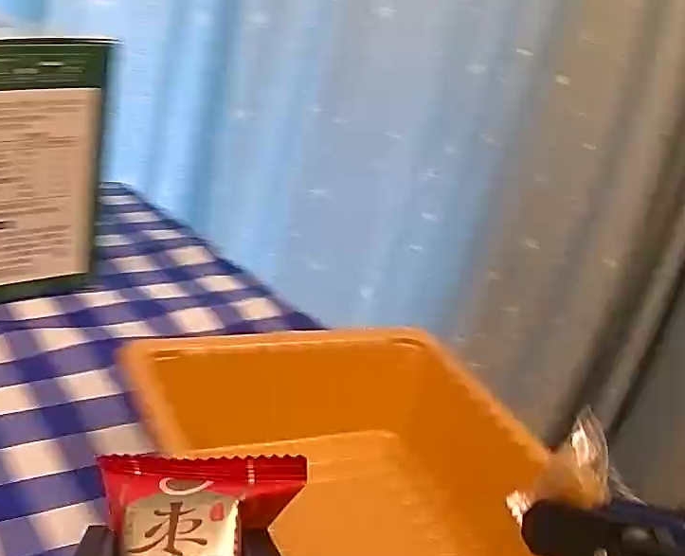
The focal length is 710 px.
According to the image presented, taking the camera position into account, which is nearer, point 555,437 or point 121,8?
point 121,8

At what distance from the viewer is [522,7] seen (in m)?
0.996

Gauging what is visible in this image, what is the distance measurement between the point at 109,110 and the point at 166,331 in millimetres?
173

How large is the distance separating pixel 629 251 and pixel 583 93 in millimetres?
280

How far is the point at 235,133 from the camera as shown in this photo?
0.899 m

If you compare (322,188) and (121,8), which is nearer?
(121,8)

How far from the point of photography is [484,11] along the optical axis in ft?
3.170

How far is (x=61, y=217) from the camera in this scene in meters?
0.504

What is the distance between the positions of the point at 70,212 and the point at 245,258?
1.588ft

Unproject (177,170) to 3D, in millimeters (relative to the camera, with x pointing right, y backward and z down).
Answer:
(-212, -908, -143)

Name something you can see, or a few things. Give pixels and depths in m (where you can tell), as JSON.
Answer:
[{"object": "green box", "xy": [20, 160], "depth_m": 0.461}, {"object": "small clear-wrapped snack", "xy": [579, 457]}, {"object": "orange tray", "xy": [438, 396], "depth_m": 0.450}]

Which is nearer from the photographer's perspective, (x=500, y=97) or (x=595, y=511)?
(x=595, y=511)

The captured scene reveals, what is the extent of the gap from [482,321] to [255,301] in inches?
30.60

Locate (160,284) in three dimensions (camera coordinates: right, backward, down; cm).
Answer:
(-15.3, -58.3, 0.5)

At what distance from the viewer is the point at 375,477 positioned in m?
0.434

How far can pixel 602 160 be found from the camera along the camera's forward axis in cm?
116.0

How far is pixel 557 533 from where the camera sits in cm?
20.3

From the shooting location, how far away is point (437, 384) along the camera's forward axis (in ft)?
1.485
